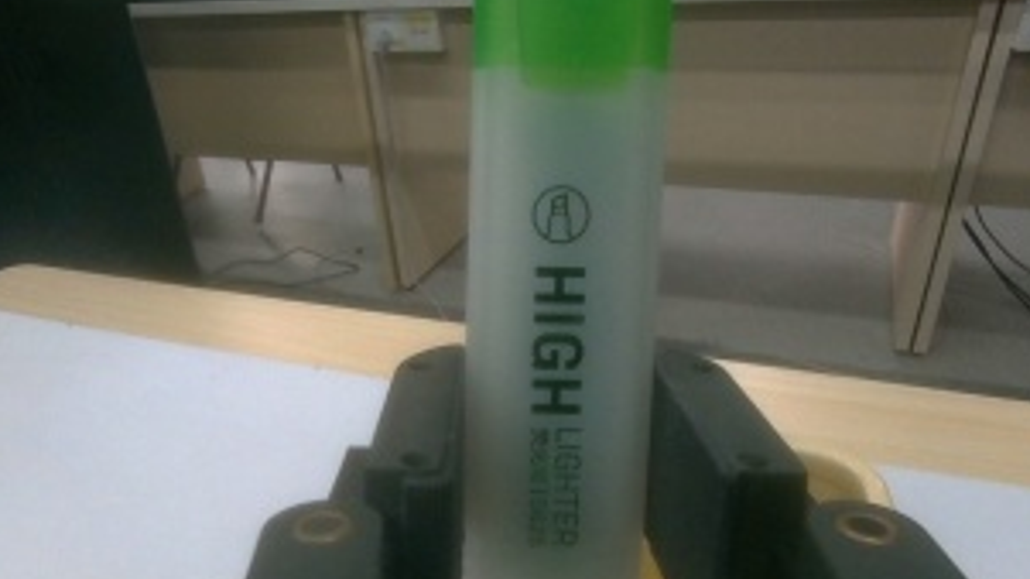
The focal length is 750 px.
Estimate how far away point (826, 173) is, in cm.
146.4
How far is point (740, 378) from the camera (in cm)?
41.8
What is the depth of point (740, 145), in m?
1.482
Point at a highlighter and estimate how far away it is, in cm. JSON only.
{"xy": [573, 1], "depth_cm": 7.8}
